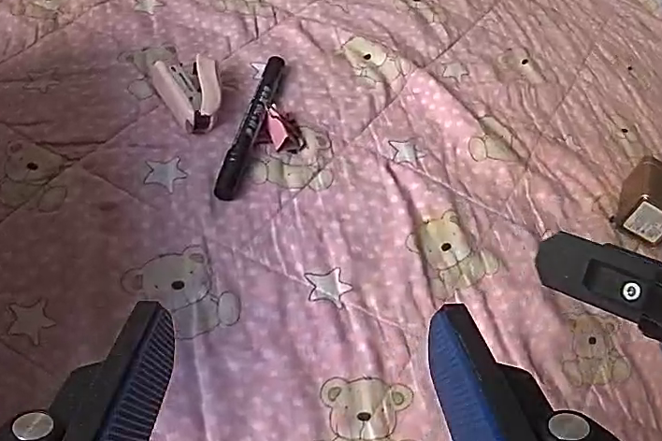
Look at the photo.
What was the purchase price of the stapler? The photo cannot show that.
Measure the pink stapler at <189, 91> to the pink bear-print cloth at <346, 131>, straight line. 117mm
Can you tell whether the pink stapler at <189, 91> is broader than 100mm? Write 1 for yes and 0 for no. 0
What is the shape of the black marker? Long and cylindrical.
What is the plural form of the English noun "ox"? Oxen.
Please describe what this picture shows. Two gripper jaws extend over a pink quilted cloth printed with bears and stars, on which lie a pale pink stapler, a black marker, a pink clip and a brown object at the right edge.
